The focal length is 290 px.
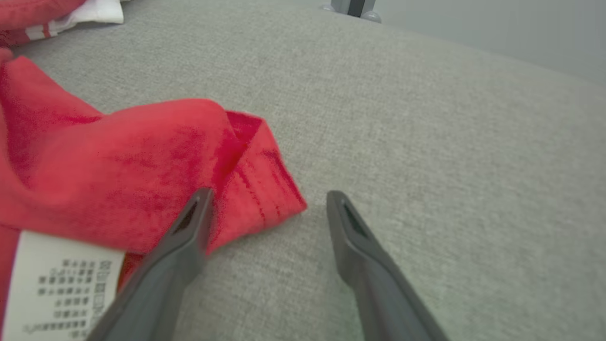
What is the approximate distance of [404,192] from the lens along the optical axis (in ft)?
0.403

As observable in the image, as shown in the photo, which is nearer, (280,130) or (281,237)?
(281,237)

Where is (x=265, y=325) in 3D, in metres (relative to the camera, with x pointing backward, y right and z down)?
(-0.083, -0.011, 0.046)

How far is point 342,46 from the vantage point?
0.205 metres

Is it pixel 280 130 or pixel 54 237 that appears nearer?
pixel 54 237

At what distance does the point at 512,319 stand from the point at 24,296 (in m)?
0.141

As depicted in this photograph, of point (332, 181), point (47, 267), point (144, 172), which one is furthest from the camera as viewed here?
point (332, 181)

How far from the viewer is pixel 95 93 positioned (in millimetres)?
136

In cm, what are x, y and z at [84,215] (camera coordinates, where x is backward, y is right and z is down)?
(-7.0, -5.8, 1.2)

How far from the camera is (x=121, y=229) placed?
77 mm

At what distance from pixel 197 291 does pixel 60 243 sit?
0.132 feet

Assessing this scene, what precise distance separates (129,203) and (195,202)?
1.9 cm

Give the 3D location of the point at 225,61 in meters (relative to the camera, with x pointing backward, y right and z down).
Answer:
(-0.169, -0.046, -0.065)

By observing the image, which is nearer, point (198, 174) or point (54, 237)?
point (54, 237)

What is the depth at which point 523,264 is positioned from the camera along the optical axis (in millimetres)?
110

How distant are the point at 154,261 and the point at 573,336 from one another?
0.133 metres

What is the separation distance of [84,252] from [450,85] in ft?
0.670

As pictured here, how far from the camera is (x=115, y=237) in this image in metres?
0.076

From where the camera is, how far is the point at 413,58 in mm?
208

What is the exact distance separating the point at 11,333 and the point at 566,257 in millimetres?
178

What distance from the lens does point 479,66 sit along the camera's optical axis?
21.6 centimetres

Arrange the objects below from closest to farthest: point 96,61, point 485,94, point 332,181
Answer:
point 332,181 → point 96,61 → point 485,94

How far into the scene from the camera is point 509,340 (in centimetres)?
9.2
